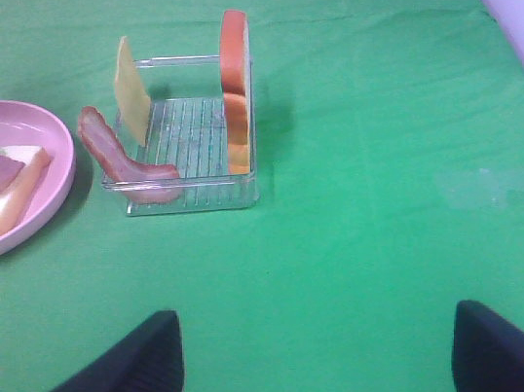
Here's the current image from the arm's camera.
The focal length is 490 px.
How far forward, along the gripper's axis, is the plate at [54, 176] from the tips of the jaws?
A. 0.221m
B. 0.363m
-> B. 0.363m
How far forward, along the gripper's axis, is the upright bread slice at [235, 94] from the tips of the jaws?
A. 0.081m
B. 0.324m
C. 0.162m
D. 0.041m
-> B. 0.324m
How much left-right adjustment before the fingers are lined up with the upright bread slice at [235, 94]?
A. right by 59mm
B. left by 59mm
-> B. left by 59mm
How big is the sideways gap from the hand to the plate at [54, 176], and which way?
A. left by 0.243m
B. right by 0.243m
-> A. left by 0.243m
